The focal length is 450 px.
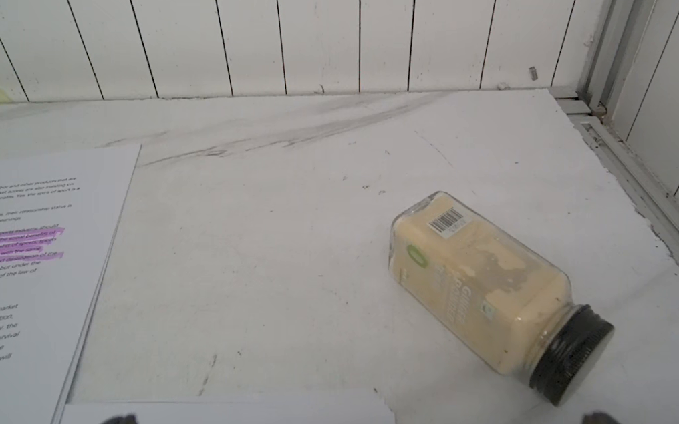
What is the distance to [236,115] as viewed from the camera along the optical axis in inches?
16.50

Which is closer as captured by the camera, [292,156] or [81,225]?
[81,225]

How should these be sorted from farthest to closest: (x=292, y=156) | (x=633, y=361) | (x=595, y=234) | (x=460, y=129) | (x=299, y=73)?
(x=299, y=73) > (x=460, y=129) > (x=292, y=156) > (x=595, y=234) > (x=633, y=361)

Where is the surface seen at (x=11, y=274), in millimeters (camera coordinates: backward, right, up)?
(-279, -198, -35)

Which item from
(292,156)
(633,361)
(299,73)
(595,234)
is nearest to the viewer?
(633,361)

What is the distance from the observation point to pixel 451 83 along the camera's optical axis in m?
0.45

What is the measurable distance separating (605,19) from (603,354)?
1.016 ft

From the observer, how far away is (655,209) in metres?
0.33

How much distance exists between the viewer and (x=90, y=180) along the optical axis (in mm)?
347

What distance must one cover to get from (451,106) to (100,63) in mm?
354

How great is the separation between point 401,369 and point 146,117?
0.32 metres

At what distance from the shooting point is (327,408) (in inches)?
8.45

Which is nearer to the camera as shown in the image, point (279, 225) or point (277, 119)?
point (279, 225)

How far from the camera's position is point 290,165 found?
357 mm

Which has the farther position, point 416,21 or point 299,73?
point 299,73

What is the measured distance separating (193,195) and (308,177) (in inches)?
3.35

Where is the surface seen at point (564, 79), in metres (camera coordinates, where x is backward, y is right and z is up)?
(-0.446, 0.231, 0.127)

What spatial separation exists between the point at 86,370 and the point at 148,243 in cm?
8.5

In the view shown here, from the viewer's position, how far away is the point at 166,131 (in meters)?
0.40

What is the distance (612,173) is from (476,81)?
0.16 m

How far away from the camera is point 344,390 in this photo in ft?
0.72

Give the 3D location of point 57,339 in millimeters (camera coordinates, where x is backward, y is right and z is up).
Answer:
(-246, -149, -62)

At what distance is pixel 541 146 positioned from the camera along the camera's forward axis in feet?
1.24
